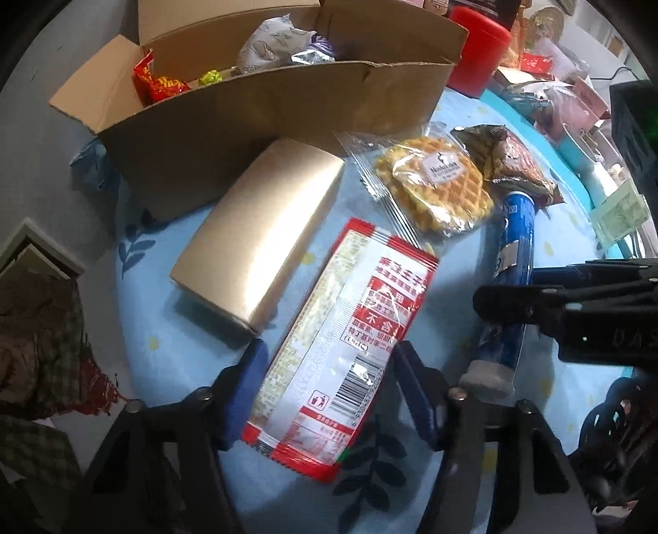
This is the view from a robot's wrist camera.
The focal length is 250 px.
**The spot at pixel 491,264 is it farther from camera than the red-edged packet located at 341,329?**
Yes.

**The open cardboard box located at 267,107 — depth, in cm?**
10.2

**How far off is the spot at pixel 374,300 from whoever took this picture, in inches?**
4.8

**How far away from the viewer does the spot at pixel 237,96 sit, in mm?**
88

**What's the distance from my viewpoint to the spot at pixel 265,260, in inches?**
4.0

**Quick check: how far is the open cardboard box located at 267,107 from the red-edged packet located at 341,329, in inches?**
4.5

